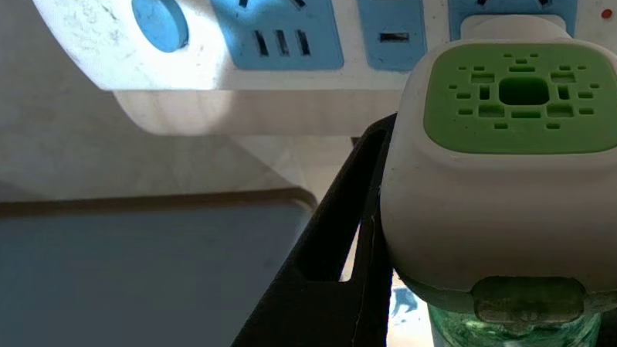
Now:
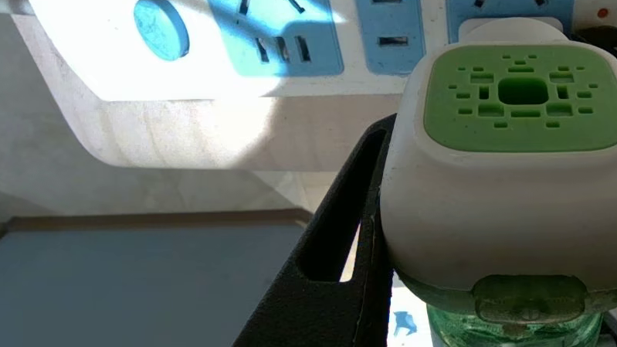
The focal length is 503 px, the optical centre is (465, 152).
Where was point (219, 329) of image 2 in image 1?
[223, 311]
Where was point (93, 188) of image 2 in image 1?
[84, 171]
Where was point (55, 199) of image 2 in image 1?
[44, 183]
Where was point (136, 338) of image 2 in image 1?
[138, 321]
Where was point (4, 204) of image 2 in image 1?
out of view
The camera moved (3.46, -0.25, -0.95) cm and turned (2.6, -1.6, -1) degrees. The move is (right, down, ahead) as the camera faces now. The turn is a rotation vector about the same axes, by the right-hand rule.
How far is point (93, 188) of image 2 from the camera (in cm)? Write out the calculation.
In image 1: (84, 171)
Lens distortion: small
Corrected for the turn = (84, 171) rotated by (-2.6, 1.6, 1) degrees = (104, 187)
Shift in x = 104 - 93 = 11 px
Pixels from centre = 104 - 465 = -361 px
Depth = (focal length · move right - pixels from centre · move ahead) / shift = (503 · 3.46 - (-361) · (-0.95)) / 11 = (1740.38 - 342.95) / 11 = 1397.43 / 11 = 127.0 cm
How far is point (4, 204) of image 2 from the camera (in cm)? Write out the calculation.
In image 1: out of view, so can't triangulate
Depth by eye ≈ 129.8 cm
